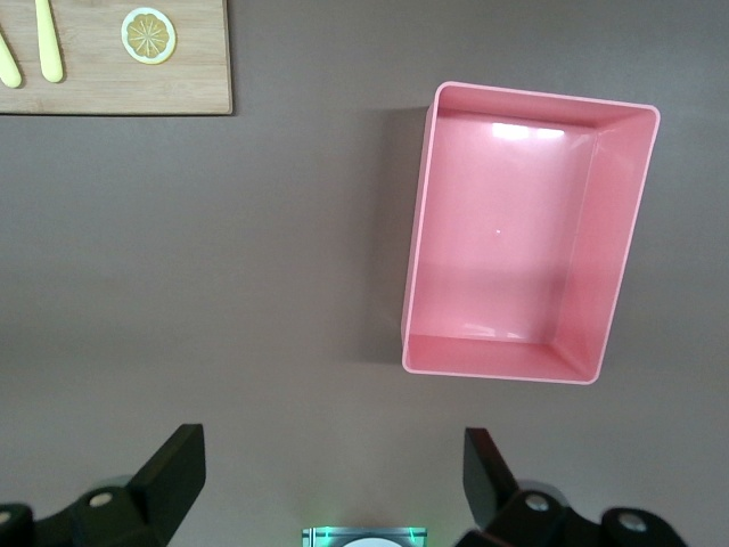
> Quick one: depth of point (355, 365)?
617 millimeters
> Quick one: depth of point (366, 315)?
600 millimeters
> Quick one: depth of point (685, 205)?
581 millimeters
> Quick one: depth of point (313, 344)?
608 millimeters
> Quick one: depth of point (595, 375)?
527 millimeters
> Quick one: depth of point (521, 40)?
526 millimeters
